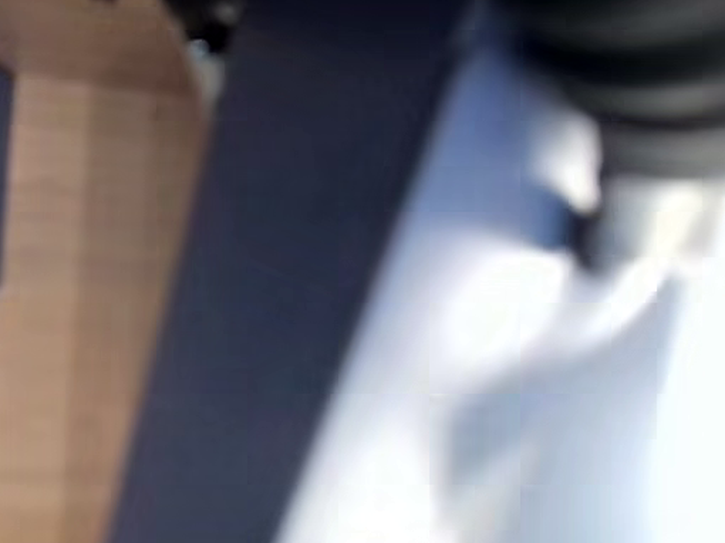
(1) Give the depth of point (x=437, y=486) relative to the camera.
A: 3.9 cm
B: 28.1 cm
C: 14.6 cm
D: 7.6 cm
Solution: D: 7.6 cm
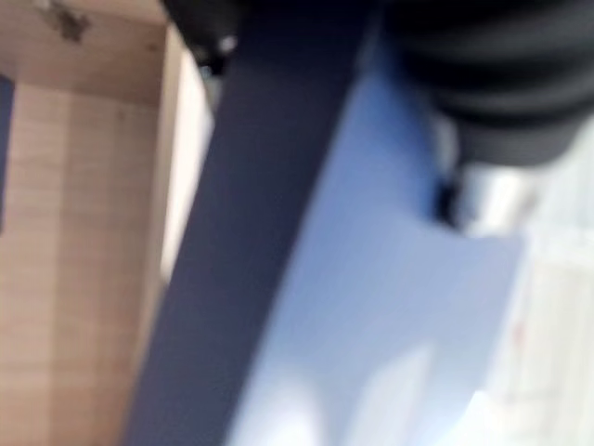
(2) Give the depth of point (x=161, y=427) relative to the camera.
A: 20.6 cm
B: 6.7 cm
C: 11.7 cm
Solution: B: 6.7 cm
